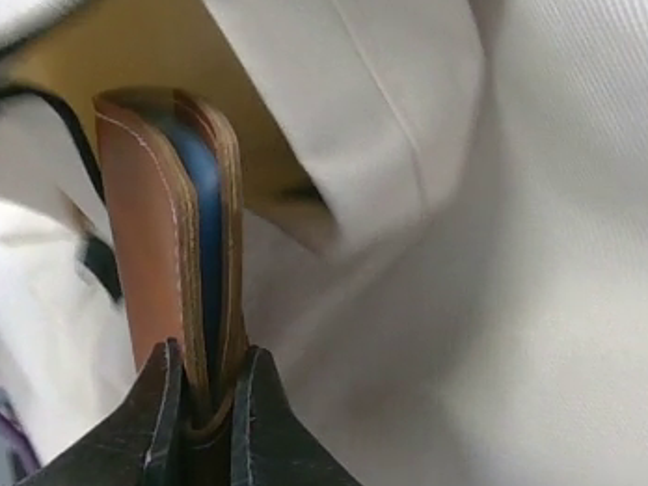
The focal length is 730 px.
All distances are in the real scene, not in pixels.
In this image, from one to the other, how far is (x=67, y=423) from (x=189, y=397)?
0.592 ft

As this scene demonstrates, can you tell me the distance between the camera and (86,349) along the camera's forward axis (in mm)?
263

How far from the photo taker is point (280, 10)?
0.122m

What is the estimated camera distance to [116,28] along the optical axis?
0.456ft

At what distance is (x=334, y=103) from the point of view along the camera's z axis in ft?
0.445

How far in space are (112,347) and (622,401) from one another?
174 mm

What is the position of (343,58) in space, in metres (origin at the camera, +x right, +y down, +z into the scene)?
(0.003, -0.033, 0.132)

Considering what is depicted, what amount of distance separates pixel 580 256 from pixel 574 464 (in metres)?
0.039

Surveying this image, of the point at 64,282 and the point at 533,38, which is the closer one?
the point at 533,38

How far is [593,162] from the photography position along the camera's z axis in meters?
0.148

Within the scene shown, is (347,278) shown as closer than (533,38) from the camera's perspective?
No

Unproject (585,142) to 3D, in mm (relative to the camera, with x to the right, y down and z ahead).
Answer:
(51, -20, 151)

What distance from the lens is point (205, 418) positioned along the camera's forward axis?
0.112 m

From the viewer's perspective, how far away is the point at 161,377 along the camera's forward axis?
0.384 feet

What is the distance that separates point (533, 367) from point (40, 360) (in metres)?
0.209

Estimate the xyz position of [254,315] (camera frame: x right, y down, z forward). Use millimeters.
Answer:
(-20, 20, 201)

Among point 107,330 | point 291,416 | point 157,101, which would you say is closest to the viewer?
point 291,416

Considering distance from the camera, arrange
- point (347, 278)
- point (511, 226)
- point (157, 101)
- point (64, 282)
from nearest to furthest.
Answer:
1. point (157, 101)
2. point (511, 226)
3. point (347, 278)
4. point (64, 282)

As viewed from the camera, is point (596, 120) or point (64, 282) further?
point (64, 282)

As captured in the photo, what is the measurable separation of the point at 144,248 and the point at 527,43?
87 millimetres

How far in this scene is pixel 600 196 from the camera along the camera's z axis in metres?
0.146

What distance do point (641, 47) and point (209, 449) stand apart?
107 mm

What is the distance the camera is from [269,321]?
0.654ft
